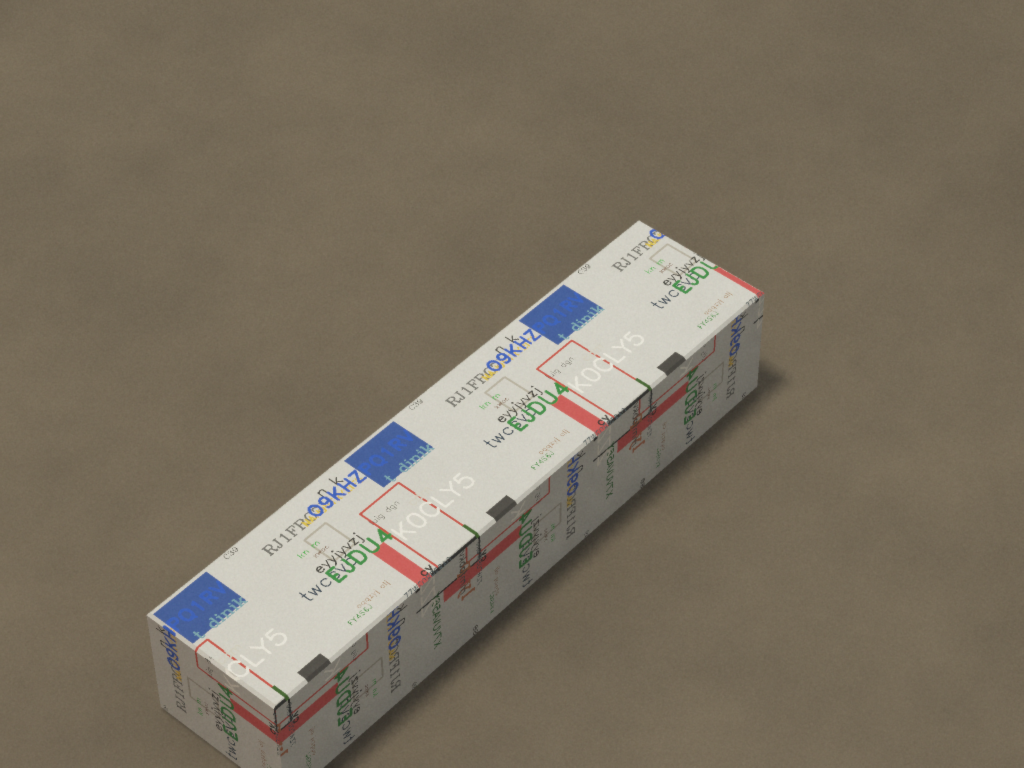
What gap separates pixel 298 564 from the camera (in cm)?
69.8

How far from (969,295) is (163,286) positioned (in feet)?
0.763

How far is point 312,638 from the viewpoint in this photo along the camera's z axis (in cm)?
68.2

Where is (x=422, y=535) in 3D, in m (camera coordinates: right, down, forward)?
(-0.022, 0.038, 0.704)

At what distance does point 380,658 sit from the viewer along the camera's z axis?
2.283ft

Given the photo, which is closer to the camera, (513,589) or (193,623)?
(193,623)

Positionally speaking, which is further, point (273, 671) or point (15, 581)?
point (15, 581)

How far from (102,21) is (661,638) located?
0.999 feet

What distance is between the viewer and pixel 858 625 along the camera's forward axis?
2.402 feet

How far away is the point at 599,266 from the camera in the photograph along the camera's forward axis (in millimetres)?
771

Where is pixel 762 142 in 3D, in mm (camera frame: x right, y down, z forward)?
(76, -73, 863)

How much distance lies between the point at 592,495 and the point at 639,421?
23 millimetres

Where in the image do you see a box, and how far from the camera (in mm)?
[455,505], 711 mm

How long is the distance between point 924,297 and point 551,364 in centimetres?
13.1

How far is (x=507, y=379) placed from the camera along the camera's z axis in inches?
29.20

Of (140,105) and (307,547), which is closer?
(307,547)

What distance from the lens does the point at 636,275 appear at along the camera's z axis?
2.521ft

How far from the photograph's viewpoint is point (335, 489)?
0.715 meters
